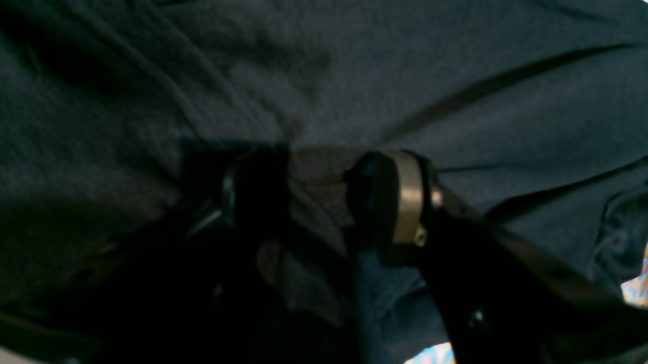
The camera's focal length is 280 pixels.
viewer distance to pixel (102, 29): 84 mm
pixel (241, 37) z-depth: 102 mm
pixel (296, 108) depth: 112 mm
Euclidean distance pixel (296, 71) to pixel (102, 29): 64 mm
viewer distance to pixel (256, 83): 107 mm
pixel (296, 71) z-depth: 112 mm
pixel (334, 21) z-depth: 110 mm
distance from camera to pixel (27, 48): 81 mm
